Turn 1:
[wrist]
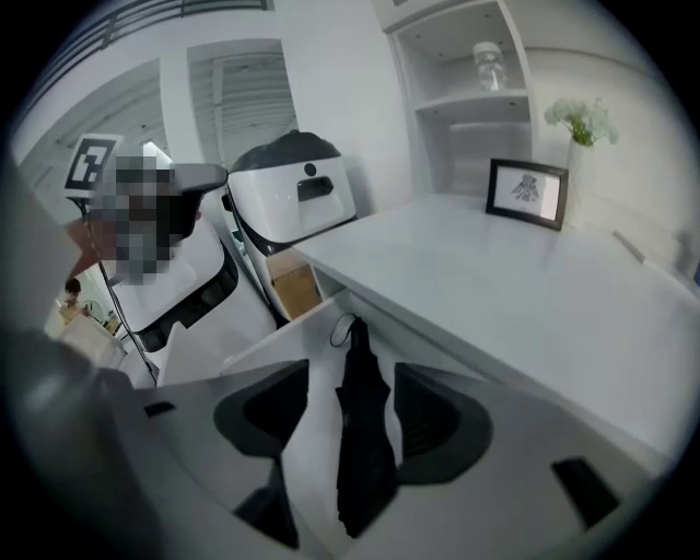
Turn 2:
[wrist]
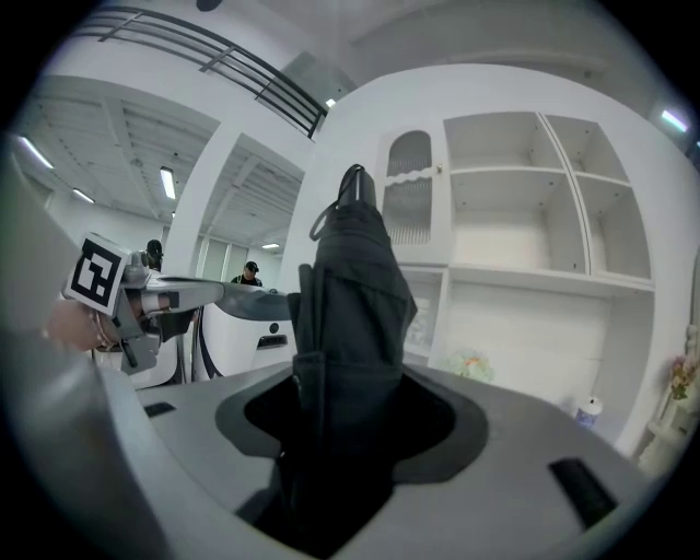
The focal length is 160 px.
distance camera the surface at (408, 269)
20 in
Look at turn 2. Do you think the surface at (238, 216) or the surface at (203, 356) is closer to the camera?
the surface at (203, 356)
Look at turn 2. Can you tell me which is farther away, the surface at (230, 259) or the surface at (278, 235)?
the surface at (230, 259)
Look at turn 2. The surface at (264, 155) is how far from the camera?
53 in
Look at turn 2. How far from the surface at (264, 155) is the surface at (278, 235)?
130 in
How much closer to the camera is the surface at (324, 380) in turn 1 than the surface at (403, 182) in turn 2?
10 in
